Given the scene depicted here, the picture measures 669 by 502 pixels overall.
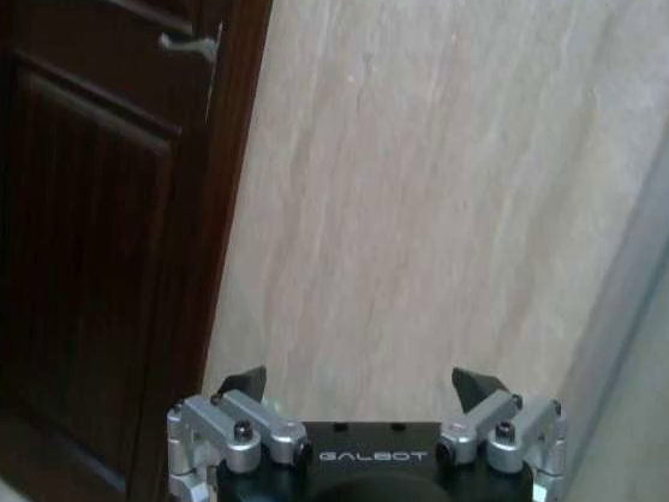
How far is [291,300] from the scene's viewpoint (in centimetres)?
64.5

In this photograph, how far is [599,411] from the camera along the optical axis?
55.5cm

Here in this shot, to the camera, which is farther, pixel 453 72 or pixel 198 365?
pixel 198 365

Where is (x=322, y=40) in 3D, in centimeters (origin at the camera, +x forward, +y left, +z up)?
(56.9, 1.8, 23.0)

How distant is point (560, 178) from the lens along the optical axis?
1.652ft

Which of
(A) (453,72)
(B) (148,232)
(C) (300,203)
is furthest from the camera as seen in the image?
(B) (148,232)

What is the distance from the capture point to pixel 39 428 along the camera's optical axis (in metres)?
0.941

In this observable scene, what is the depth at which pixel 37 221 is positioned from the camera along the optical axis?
2.740 feet

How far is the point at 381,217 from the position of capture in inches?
22.89

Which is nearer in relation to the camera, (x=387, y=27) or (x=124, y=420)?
(x=387, y=27)

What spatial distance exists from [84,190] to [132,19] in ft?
0.904

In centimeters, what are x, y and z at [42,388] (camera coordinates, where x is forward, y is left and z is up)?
(91.8, 68.4, -24.2)

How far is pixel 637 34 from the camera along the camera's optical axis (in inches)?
17.98

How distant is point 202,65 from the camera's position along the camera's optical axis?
25.93 inches

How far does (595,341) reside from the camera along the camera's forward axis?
520 mm

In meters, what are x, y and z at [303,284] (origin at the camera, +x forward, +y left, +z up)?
(0.635, 0.051, -0.040)

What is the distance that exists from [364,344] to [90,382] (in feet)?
2.131

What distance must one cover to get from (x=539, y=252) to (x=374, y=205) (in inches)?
9.16

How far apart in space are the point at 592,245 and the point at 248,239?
503mm

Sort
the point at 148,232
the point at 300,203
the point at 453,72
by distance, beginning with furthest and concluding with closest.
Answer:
the point at 148,232, the point at 300,203, the point at 453,72

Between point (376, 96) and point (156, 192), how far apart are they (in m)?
0.439

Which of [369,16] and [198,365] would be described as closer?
[369,16]

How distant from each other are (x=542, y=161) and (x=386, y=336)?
0.939 feet
